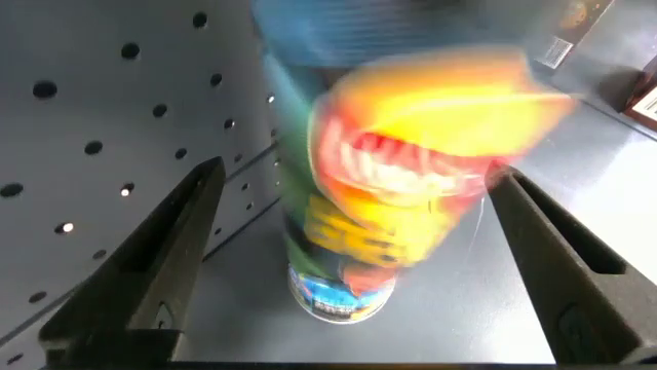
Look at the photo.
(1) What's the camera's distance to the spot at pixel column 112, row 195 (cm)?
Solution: It's roughly 13 centimeters from the lens.
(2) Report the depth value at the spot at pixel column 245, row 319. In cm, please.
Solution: Close to 18 centimeters.
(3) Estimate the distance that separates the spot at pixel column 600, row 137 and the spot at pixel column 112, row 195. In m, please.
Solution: Estimated: 0.38 meters.
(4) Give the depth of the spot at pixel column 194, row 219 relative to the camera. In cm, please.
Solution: Looks like 10 centimeters.
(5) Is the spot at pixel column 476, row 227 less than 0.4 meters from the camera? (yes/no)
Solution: Yes
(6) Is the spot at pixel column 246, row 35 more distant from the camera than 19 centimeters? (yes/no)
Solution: No
